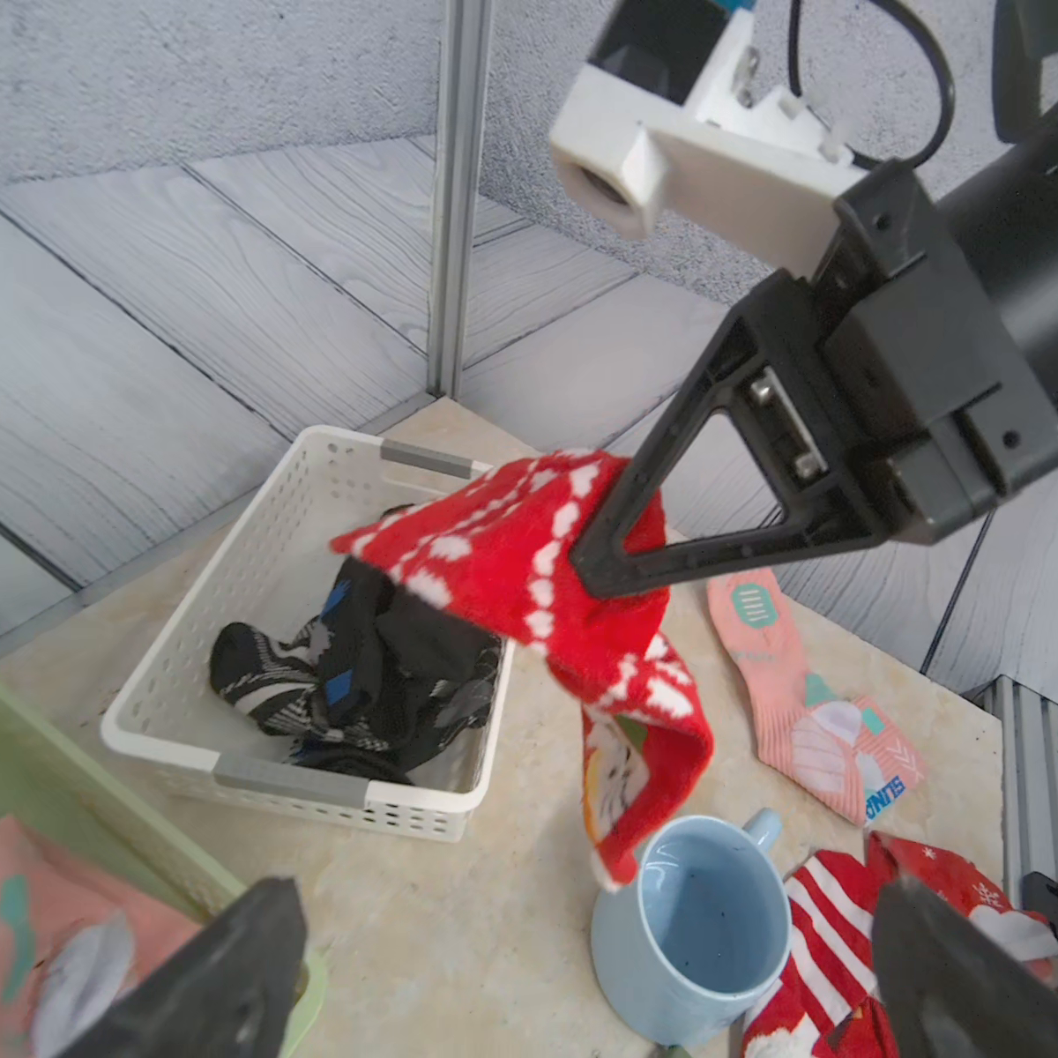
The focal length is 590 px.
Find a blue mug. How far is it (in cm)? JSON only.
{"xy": [693, 931], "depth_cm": 37.4}
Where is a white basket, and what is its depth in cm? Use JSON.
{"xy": [346, 475], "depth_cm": 53.1}
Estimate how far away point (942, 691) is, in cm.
60.2
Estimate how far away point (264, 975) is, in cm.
8.4
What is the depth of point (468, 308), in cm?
70.9
